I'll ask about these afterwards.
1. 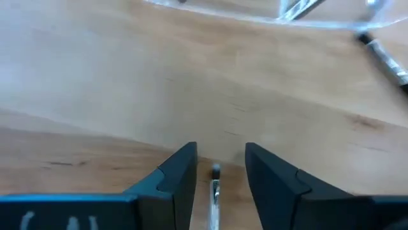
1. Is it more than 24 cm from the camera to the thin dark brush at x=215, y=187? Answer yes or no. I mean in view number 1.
no
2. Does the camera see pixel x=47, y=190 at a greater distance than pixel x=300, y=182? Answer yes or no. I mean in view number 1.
yes
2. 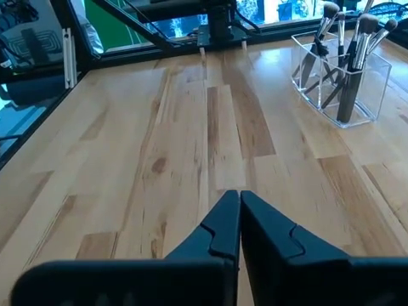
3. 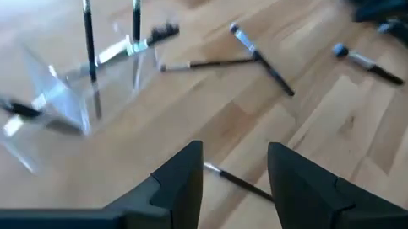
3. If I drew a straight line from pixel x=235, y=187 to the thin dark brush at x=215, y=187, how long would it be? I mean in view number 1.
approx. 1.1 cm
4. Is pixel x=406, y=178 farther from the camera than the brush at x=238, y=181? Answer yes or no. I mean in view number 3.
yes
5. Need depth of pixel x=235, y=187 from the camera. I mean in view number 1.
approx. 11.4 cm
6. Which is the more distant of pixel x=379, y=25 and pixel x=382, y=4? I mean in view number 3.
pixel x=379, y=25
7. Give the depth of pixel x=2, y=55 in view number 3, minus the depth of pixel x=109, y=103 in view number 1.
18.7 cm
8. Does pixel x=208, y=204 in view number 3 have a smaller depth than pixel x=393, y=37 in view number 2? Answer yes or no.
yes
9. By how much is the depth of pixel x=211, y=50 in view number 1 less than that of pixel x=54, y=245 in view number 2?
18.0 cm
